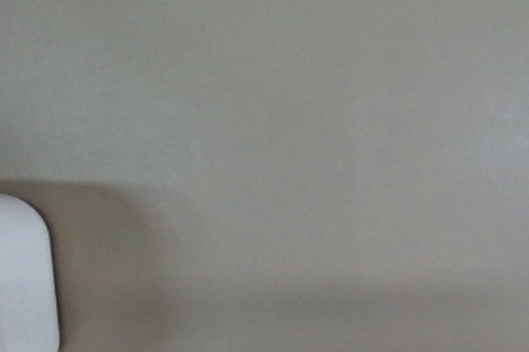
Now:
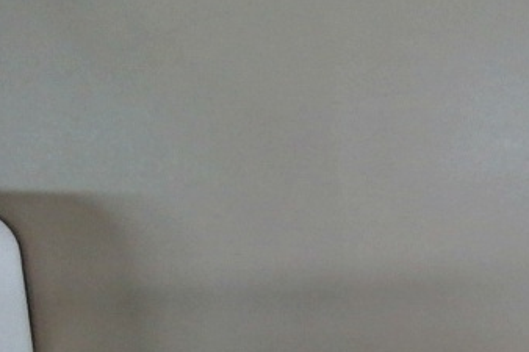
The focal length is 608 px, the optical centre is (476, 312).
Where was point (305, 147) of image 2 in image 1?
[323, 142]
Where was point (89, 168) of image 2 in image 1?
[117, 159]
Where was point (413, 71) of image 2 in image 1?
[428, 69]
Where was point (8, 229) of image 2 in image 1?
[39, 216]
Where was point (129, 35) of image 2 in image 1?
[157, 32]
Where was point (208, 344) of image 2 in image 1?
[225, 332]
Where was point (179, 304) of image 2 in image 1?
[198, 292]
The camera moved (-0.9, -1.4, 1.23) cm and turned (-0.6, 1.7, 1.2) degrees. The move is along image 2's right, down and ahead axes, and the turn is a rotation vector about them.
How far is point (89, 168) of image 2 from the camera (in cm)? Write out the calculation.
Match in image 1: (117, 159)
Lens distortion: small
Corrected for the turn = (117, 159) rotated by (0.6, -1.7, -1.2) degrees = (88, 157)
Disparity in y = 157 - 168 = -11 px
Pixels from centre = 157 - 312 = -155 px
Depth = (focal length × move down - pixels from centre × move ahead) / disparity = (608 × (-1.4) - (-155) × 1.23) / (-11) = (-851.2 - (-190.65)) / (-11) = -660.55 / (-11) = 60.0 cm
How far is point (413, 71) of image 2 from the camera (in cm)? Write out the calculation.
Match in image 1: (428, 69)
Lens distortion: small
Corrected for the turn = (428, 69) rotated by (0.6, -1.7, -1.2) degrees = (404, 62)
Disparity in x = 404 - 413 = -9 px, too small to triangulate
Depth ≈ 57.7 cm
